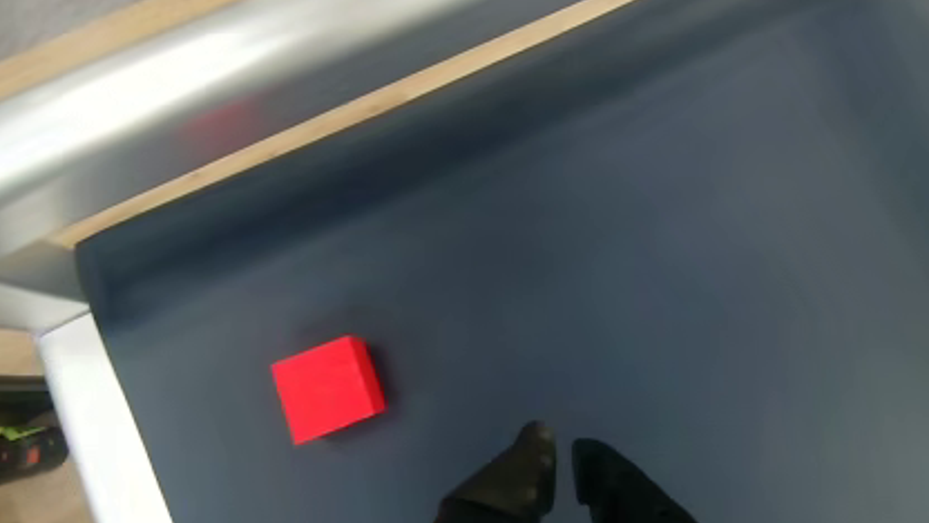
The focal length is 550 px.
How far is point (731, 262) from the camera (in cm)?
23.9
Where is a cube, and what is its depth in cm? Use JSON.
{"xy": [329, 392], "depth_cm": 19.6}
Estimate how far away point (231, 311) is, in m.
0.229
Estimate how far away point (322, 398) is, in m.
0.195
